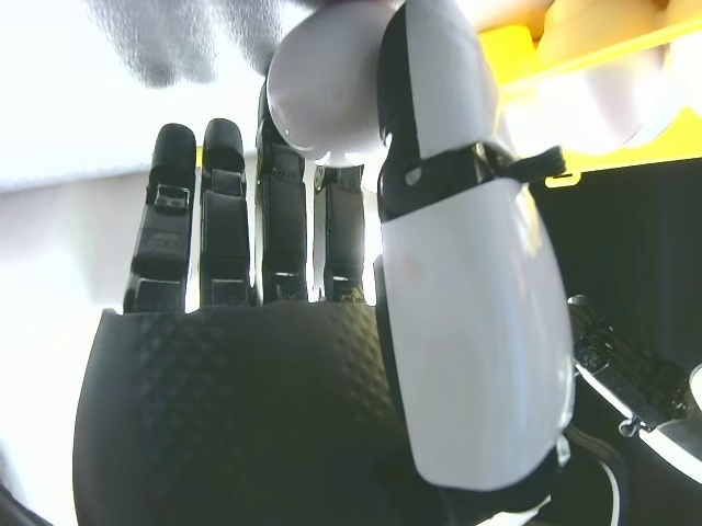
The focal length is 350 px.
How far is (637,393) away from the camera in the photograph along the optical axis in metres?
0.232

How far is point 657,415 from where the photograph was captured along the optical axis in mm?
223

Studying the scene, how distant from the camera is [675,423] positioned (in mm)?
215

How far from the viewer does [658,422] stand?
8.73 inches
